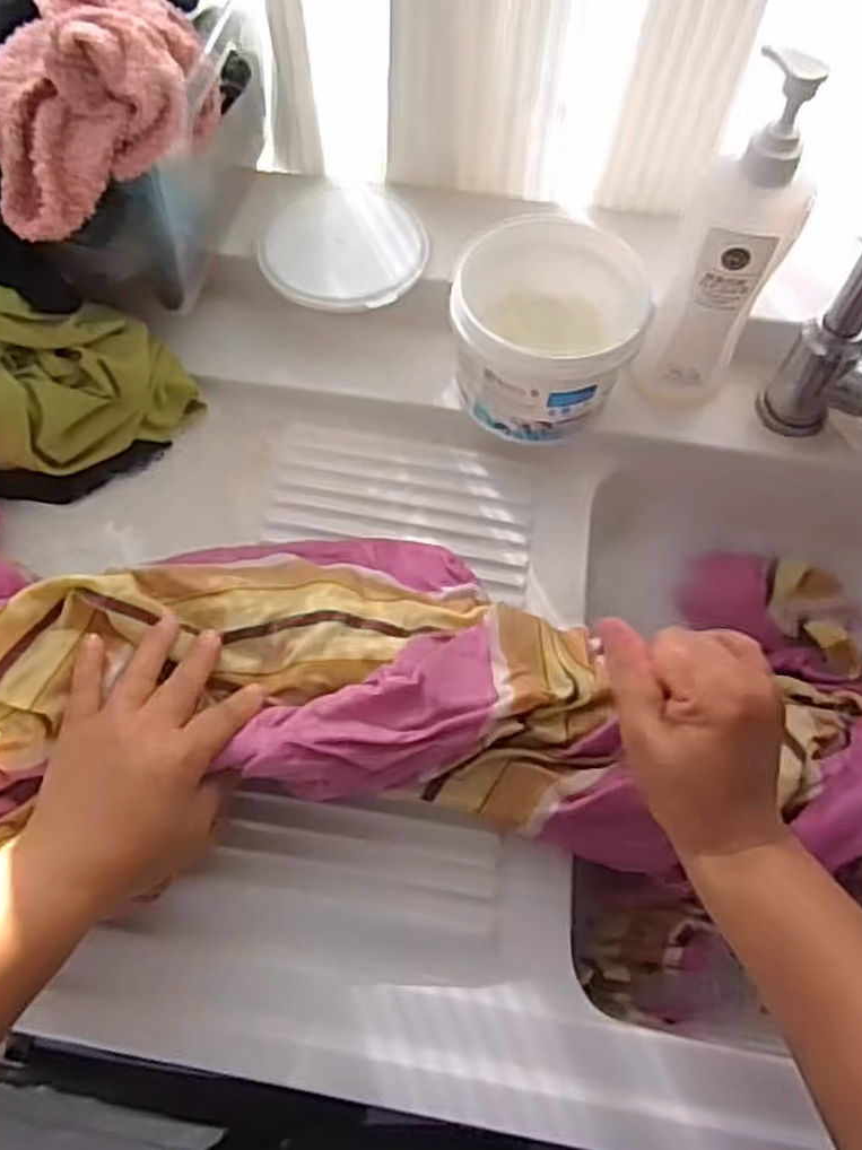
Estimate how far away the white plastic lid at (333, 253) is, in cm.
67.4
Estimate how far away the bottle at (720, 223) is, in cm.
56.4
